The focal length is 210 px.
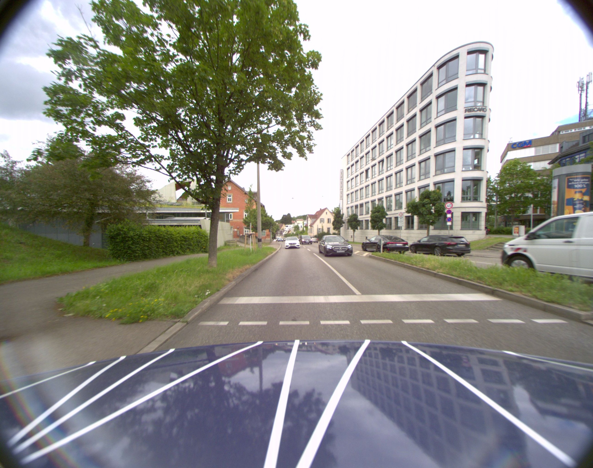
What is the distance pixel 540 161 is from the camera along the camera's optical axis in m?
46.4

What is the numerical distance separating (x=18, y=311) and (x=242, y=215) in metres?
39.2

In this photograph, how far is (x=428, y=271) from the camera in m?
7.65

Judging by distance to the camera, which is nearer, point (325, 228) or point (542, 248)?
point (542, 248)

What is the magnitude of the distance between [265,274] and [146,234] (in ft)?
24.7

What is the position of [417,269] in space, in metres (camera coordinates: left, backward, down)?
(-4.73, -8.21, 1.29)

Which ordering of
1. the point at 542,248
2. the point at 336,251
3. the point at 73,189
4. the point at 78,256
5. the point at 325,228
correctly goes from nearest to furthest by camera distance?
the point at 542,248, the point at 73,189, the point at 78,256, the point at 336,251, the point at 325,228

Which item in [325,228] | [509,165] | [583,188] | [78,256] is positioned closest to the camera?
[583,188]

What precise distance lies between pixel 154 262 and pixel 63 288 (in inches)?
221

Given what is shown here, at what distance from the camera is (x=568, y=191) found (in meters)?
1.29

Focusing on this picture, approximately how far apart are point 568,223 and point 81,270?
491 inches

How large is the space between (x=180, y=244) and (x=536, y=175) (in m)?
16.5

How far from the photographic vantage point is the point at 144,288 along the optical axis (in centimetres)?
565

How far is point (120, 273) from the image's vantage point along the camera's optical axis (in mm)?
8103

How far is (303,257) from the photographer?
49.9ft

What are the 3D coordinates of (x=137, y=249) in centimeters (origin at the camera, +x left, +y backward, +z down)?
(821, -1069, 68)

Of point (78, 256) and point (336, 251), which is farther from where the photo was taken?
point (336, 251)

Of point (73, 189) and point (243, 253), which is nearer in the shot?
point (73, 189)

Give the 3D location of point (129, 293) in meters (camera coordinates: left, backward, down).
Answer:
(4.20, -5.20, 1.42)

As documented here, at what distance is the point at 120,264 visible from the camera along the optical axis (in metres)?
10.2

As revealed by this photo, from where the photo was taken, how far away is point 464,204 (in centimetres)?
2292

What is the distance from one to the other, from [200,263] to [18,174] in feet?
31.1

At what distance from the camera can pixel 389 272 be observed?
8.62 meters
